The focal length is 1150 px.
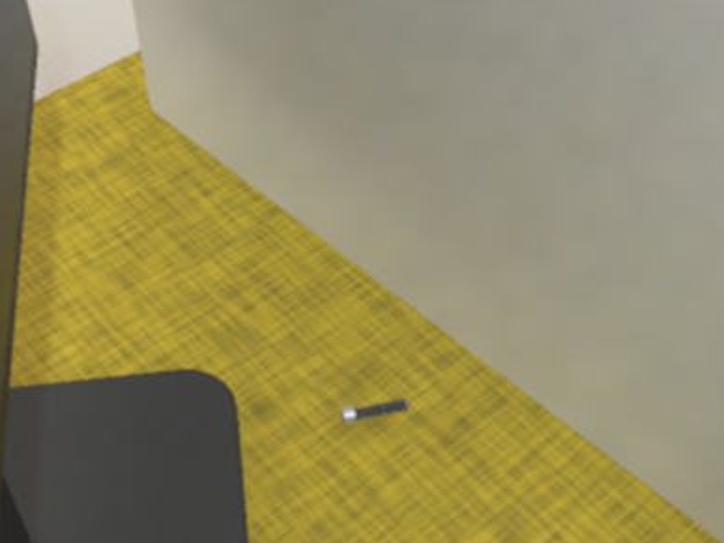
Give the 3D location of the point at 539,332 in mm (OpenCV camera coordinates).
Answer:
(77, 26, 500)

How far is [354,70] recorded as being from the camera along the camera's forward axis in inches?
19.64

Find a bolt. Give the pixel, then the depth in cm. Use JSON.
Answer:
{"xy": [373, 410], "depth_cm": 52.0}

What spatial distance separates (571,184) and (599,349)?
7.9 centimetres

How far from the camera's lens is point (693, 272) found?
41.1 cm

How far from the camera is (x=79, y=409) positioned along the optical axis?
515 mm

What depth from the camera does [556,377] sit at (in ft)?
1.670

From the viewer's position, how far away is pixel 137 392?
20.54 inches

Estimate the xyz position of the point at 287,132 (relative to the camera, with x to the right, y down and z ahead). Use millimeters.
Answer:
(-37, -69, 570)

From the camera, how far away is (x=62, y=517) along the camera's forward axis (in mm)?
477

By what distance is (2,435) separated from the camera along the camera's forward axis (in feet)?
1.316

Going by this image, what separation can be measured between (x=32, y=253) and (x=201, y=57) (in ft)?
0.446

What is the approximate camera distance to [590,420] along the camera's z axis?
50.7cm
